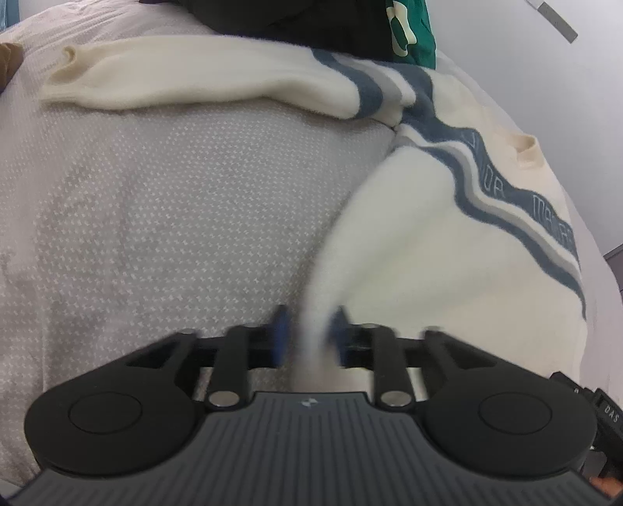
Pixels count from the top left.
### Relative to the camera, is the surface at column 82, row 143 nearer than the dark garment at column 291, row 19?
yep

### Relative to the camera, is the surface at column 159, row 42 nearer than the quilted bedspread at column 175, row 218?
nope

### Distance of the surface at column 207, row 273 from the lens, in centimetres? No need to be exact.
18 centimetres

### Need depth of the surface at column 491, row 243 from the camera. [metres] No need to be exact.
0.27 metres

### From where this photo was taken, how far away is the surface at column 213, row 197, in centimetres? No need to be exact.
20 centimetres

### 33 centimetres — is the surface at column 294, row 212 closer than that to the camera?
yep

